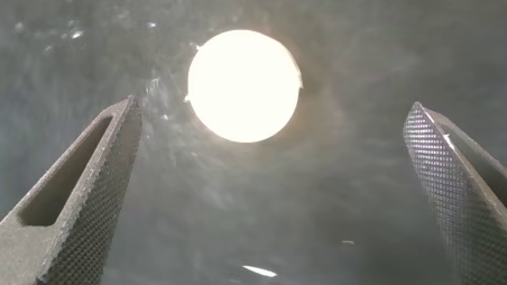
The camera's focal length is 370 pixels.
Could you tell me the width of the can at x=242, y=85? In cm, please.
Roughly 6.9 cm.

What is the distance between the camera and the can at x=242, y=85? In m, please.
Around 0.214 m.

